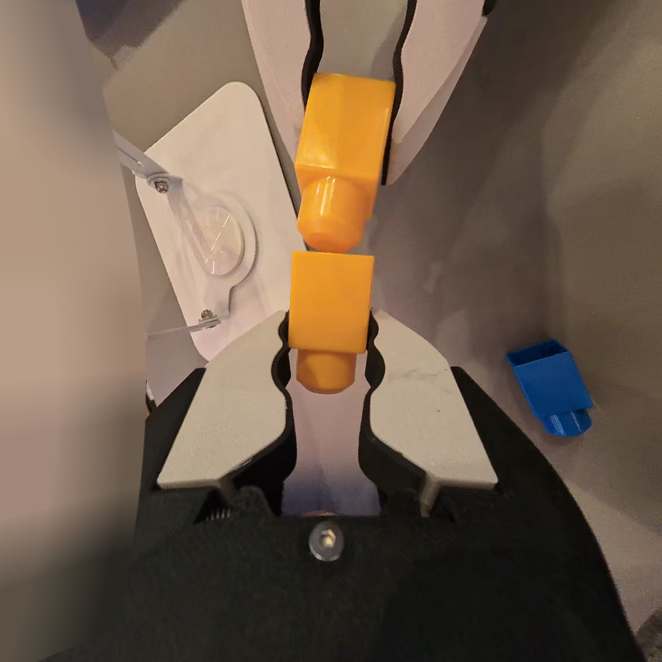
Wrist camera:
does the spot at (519, 47) sit closer to the lens than the spot at (345, 206) does
no
nearer the camera? the spot at (515, 112) or the spot at (233, 212)
the spot at (515, 112)
Estimate how far from the lens the spot at (223, 186) is.
272 mm
